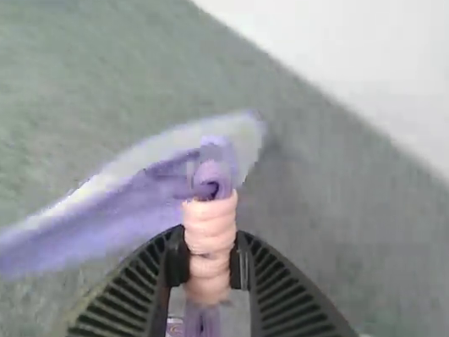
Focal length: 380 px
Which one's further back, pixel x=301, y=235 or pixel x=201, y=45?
Pixel x=201, y=45
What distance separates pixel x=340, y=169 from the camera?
~40.7 centimeters
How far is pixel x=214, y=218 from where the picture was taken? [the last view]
~11.9 centimeters
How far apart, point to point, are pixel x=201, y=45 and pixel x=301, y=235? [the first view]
~24.2 centimeters
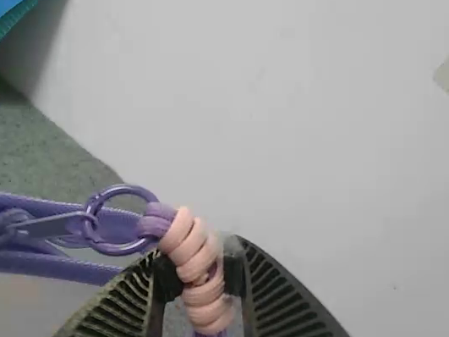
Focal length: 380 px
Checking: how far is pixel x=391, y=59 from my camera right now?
~40.7 centimeters
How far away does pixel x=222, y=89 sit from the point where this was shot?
~47.8 centimeters
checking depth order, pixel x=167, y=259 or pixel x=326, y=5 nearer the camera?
Pixel x=167, y=259
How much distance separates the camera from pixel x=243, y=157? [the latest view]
~49.0 centimeters
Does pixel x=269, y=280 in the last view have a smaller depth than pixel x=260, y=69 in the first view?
Yes
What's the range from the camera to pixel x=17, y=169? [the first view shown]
~33.5 centimeters
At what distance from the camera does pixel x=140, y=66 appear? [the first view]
~41.4 centimeters
